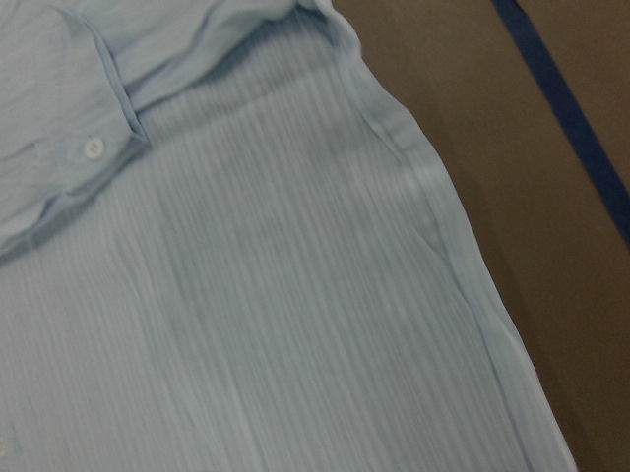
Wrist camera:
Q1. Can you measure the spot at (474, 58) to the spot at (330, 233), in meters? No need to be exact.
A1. Approximately 0.10 meters.

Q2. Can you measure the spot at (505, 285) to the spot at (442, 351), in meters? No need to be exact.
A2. Approximately 0.04 meters.

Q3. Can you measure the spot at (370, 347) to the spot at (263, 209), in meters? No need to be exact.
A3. Approximately 0.08 meters.

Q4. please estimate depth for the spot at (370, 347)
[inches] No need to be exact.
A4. Approximately 8 inches.

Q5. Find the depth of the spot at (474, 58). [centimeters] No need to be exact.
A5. Approximately 20 centimeters.

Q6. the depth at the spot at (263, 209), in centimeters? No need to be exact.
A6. Approximately 22 centimeters.

